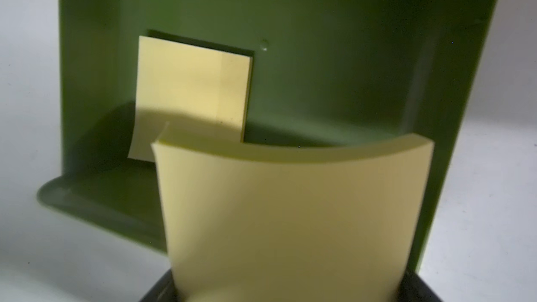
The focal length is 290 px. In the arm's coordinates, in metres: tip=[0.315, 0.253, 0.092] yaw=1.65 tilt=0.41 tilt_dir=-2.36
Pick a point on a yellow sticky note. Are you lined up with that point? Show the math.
Yellow sticky note: at (192, 80)
Where the gripper would land: (323, 187)
Gap right in the image ~ -0.084 m
Gap up in the image ~ 0.060 m
Image right, in the arm's axes = (cos(yaw), sin(yaw)) = (cos(1.65), sin(1.65)) = (-0.079, 0.997)
Image up, in the arm's axes = (-sin(yaw), cos(yaw)) = (-0.997, -0.079)
Move = gap right * image right + gap up * image up = -0.084 * (-0.079, 0.997) + 0.060 * (-0.997, -0.079) = (-0.053, -0.088) m
Goal = tip + move = (0.315, 0.253) + (-0.053, -0.088) = (0.262, 0.165) m
Distance to move = sqrt((-0.053)**2 + (-0.088)**2) = 0.103 m
Lined up (within 0.02 m)? 0.103 >= 0.02, so no
